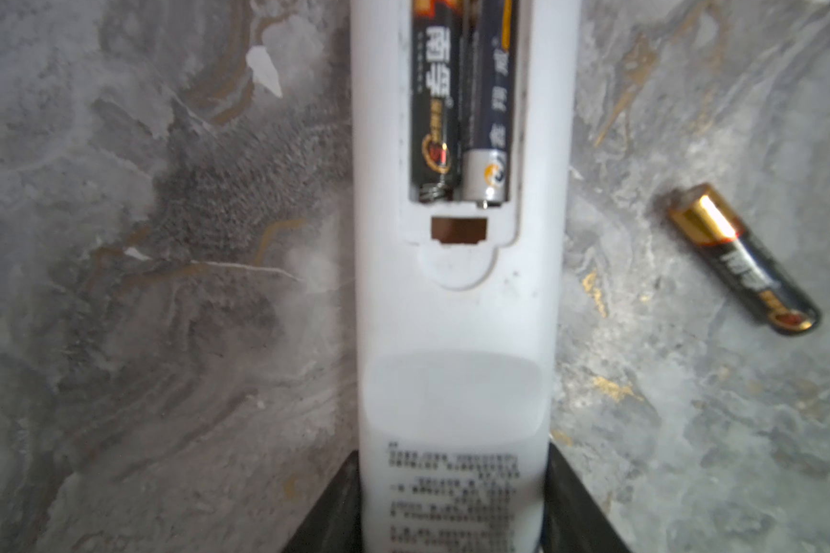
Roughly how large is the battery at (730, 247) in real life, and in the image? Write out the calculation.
Physical size ≈ 4.3 cm
Edges: (683, 193), (804, 332)
Apparent size = √((804 − 683)² + (332 − 193)²) = 184 px
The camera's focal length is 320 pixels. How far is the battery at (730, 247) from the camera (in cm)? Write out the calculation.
Depth = focal length × physical size ÷ apparent size = 320 × 4.3 ÷ 184 = 7.5 cm
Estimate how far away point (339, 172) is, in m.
0.09
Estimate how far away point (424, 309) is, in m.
0.07
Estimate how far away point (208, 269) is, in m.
0.09
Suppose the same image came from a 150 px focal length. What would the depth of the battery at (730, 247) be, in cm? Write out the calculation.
Depth = focal length × physical size ÷ apparent size = 150 × 4.3 ÷ 184 = 3.5 cm
